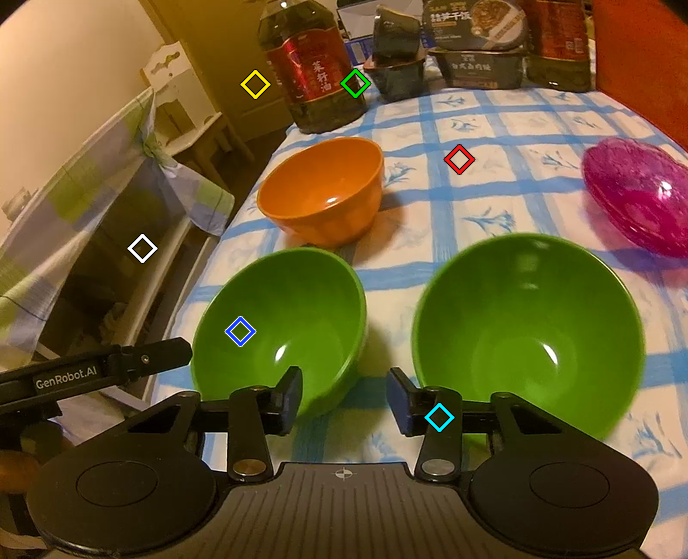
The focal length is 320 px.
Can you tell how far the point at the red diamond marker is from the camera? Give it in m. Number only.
0.391
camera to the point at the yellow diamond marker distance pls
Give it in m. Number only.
1.703
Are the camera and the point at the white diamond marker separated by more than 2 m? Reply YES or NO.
NO
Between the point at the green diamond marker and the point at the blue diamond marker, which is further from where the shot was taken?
point at the green diamond marker
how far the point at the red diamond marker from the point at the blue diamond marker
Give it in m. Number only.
0.351
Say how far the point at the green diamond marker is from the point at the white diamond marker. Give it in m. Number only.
1.028
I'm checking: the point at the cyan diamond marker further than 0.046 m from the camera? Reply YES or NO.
YES
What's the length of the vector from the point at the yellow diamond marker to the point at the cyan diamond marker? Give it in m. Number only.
2.237
